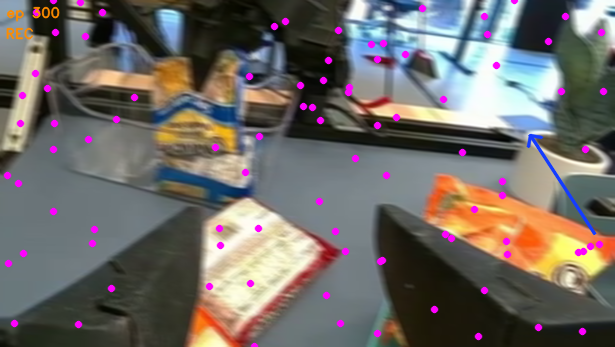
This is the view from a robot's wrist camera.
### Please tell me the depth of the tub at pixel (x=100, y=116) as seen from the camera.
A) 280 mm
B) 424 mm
B

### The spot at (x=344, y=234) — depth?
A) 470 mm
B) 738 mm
A

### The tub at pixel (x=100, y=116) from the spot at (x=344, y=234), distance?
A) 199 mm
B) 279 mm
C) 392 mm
B

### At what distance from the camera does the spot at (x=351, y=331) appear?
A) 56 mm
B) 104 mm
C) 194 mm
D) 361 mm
D

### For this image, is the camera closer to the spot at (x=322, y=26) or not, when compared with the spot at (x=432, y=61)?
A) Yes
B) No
A

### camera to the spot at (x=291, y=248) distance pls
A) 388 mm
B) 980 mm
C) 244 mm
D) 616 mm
A

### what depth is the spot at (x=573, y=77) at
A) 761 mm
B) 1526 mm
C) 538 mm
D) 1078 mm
C

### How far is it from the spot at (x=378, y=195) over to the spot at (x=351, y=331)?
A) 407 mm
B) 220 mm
B

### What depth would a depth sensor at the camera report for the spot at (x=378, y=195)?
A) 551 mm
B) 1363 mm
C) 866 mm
A

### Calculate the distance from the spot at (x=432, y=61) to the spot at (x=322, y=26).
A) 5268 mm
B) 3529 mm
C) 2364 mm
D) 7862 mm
B

